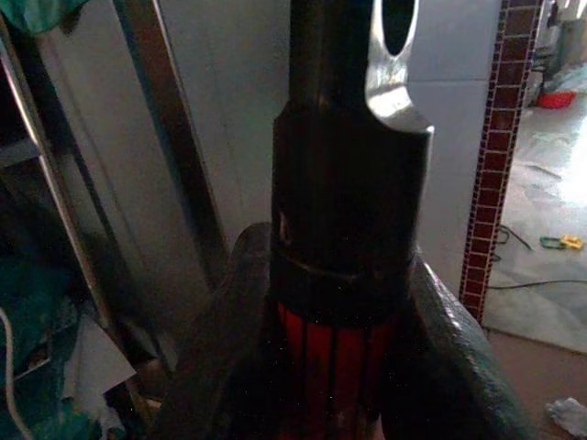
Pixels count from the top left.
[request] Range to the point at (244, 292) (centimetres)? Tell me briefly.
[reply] About 6.3 cm from the camera.
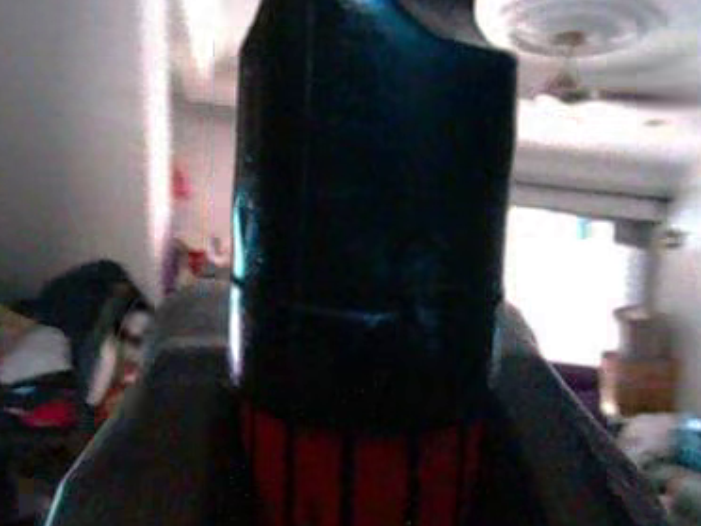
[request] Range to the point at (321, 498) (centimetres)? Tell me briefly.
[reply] About 6.2 cm from the camera.
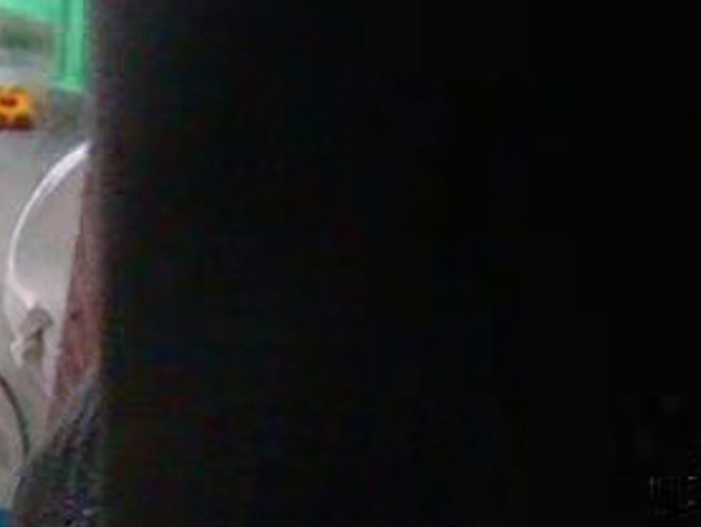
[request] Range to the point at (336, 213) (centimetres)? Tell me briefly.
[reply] About 5.4 cm from the camera.
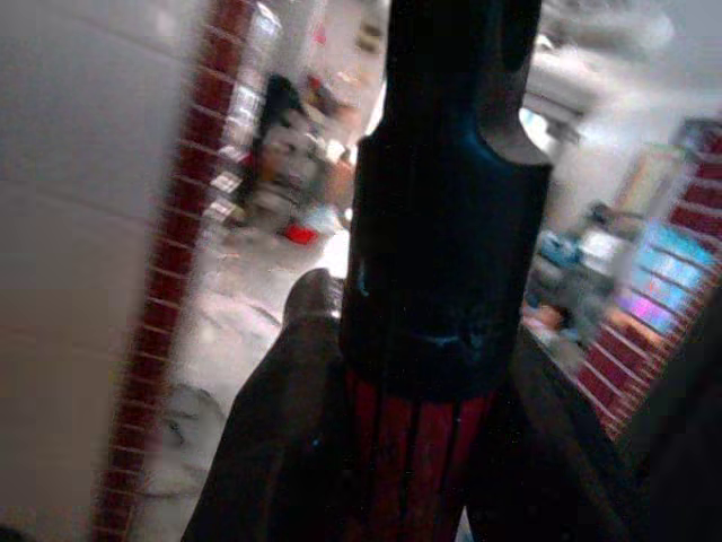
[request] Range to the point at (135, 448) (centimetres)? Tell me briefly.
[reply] About 77.9 cm from the camera.
